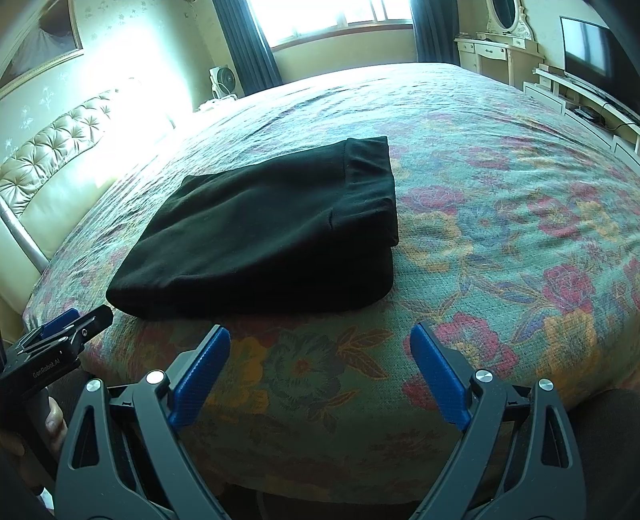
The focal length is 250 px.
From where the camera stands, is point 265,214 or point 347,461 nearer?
point 347,461

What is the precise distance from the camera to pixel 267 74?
2.239 metres

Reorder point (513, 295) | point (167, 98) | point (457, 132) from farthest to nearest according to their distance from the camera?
1. point (167, 98)
2. point (457, 132)
3. point (513, 295)

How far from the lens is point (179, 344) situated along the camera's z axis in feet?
0.623

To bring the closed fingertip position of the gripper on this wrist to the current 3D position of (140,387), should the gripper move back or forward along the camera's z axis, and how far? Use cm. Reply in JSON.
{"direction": "back", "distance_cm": 7.1}

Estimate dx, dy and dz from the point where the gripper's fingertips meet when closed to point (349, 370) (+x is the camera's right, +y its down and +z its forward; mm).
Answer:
(17, 38, 23)

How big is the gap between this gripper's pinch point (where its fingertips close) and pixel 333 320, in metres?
0.052

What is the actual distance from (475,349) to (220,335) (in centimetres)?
15.7

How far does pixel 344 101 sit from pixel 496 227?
0.542 meters

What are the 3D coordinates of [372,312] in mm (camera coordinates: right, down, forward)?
(37, 39, 177)

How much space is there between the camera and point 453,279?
0.177 metres

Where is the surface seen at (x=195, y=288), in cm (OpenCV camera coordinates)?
(-10.1, 2.3, 17.7)

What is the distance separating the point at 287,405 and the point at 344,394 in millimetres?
39

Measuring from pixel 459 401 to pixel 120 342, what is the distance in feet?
1.067

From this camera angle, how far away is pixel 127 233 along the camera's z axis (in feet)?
1.159

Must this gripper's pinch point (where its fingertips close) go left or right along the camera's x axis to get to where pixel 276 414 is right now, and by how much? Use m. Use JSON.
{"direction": "left", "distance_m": 0.032}

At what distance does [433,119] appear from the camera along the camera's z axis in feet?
1.232

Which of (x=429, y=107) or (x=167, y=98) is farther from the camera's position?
(x=167, y=98)

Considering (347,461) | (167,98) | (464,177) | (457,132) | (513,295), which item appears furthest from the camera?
(167,98)

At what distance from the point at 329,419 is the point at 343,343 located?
0.055 m

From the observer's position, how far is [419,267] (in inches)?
7.61

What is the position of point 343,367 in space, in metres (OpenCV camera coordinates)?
(0.014, 0.073, 0.155)

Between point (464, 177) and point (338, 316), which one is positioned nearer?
point (338, 316)

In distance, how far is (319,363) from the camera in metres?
0.159

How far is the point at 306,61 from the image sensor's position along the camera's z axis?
2246 millimetres

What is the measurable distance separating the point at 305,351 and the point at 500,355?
139 millimetres

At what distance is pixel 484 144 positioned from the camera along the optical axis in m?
0.293
